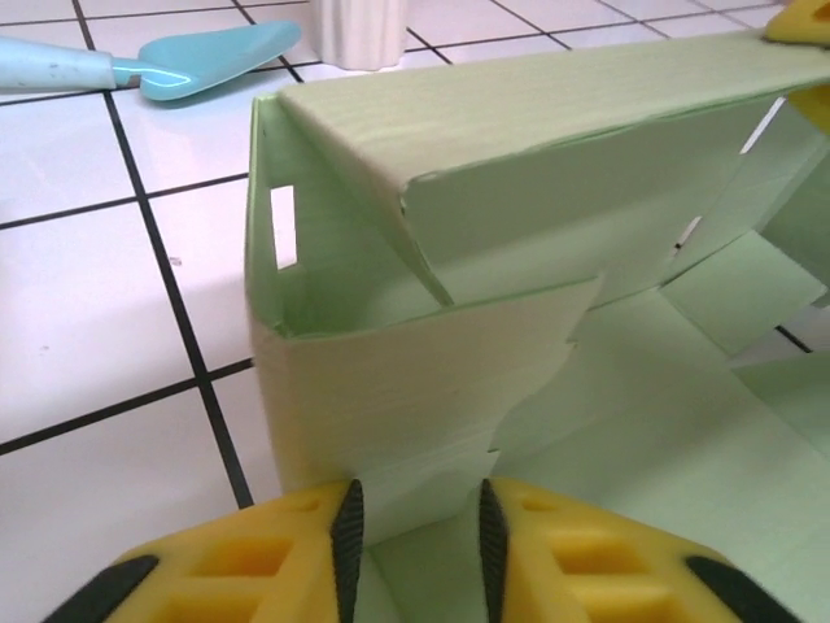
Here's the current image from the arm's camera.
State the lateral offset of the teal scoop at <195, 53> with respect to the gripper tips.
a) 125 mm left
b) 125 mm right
a
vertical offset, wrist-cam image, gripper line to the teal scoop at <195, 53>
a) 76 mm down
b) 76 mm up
b
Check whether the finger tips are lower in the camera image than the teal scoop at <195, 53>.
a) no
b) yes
b
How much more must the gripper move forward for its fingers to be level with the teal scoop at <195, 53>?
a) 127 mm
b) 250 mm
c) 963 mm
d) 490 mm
b
